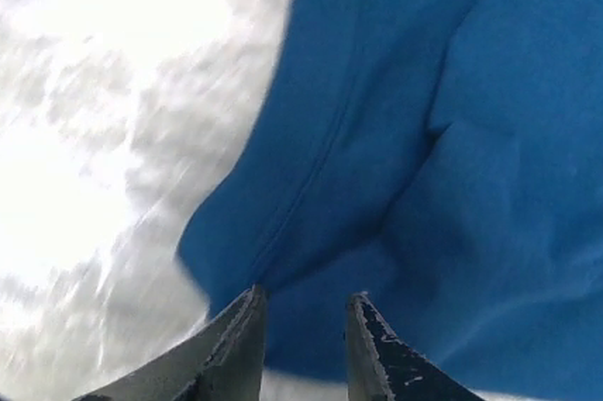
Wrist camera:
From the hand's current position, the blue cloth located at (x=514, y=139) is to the right.
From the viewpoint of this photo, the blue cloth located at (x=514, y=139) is 0.18 metres away.
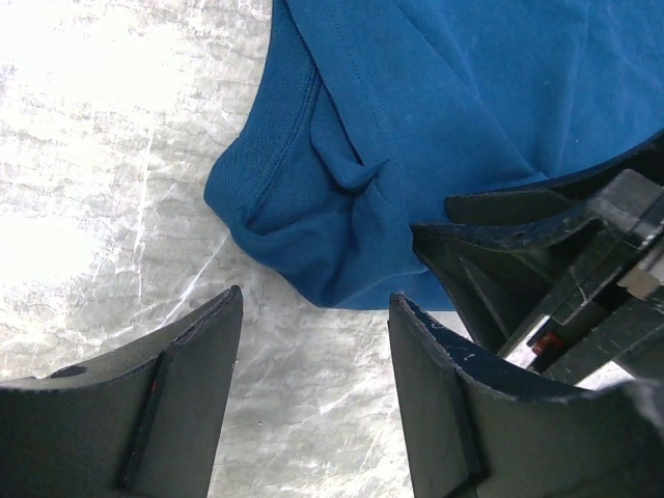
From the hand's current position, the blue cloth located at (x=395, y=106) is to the right.
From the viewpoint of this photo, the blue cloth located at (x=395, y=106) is 0.22 metres away.
